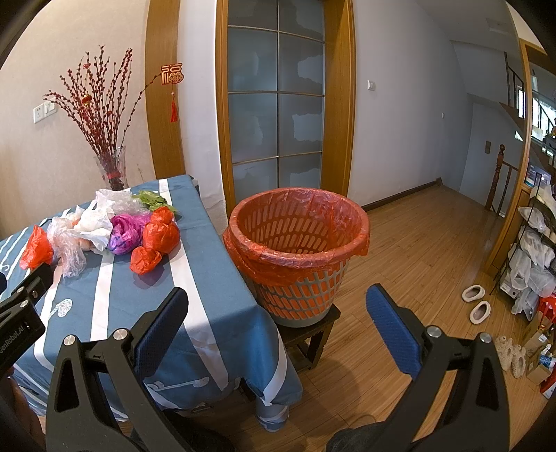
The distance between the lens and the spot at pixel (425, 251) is 1.44 meters.
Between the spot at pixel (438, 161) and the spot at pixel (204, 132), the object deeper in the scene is the spot at pixel (438, 161).
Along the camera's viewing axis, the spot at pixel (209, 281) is 0.26 meters out.
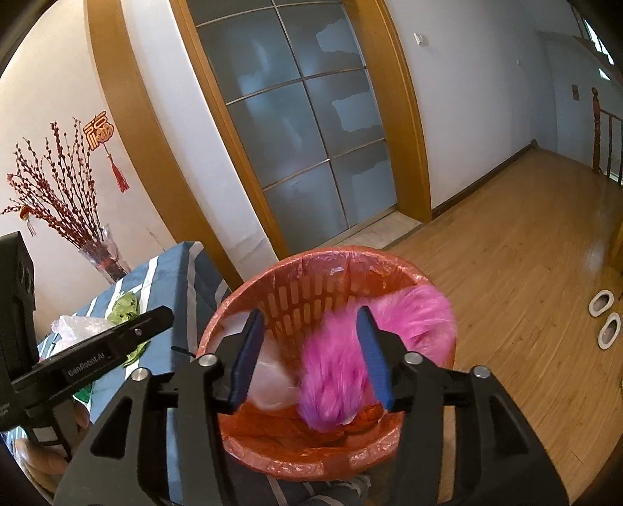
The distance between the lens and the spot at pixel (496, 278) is 0.95 meters.
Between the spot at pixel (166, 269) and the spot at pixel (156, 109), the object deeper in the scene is the spot at pixel (156, 109).
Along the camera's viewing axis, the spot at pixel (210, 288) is 0.56 meters out.
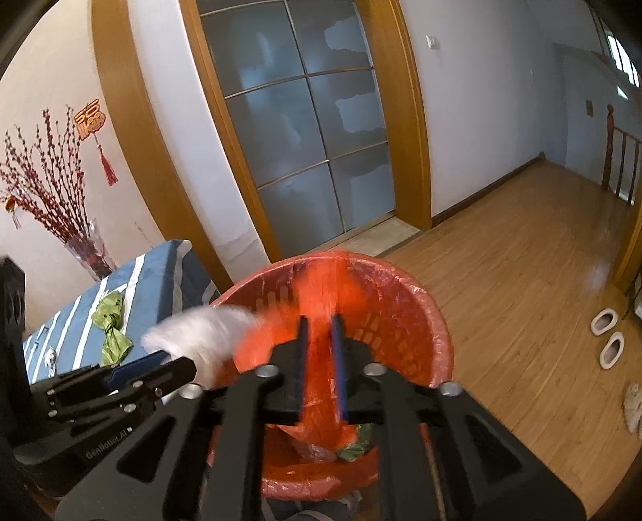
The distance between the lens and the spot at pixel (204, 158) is 0.77 meters.
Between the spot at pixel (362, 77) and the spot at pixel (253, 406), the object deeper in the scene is the spot at pixel (362, 77).
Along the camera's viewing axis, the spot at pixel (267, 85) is 0.96 meters out.
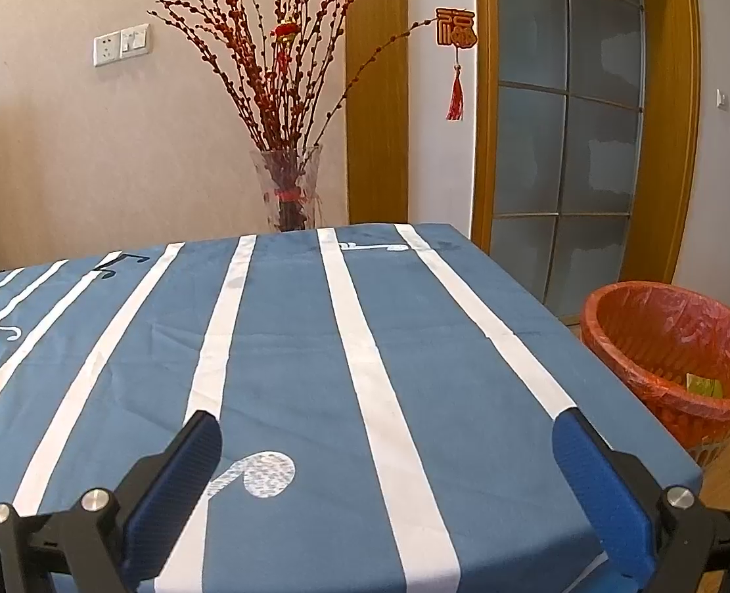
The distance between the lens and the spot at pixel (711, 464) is 0.31 meters.
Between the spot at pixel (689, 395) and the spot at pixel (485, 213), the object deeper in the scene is the spot at pixel (485, 213).
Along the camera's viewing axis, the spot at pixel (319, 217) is 1.05 meters out.
